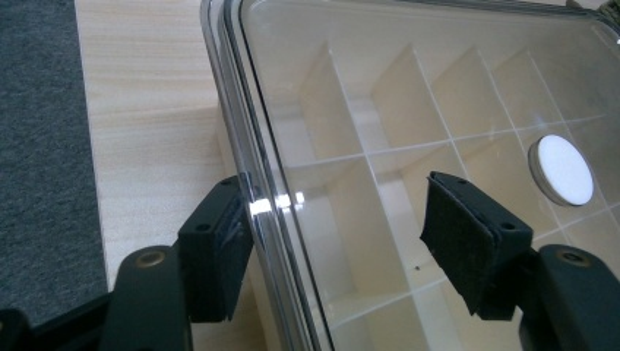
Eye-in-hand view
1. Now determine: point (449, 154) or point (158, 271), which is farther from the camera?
Point (449, 154) lies farther out.
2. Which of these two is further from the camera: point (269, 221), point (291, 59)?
My answer is point (291, 59).
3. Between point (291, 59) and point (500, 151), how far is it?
It's about 148 millimeters.
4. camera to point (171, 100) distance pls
It's roughly 174 millimeters from the lens.
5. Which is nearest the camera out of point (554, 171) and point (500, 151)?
Point (554, 171) is nearer the lens.
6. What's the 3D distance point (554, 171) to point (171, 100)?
195 millimeters
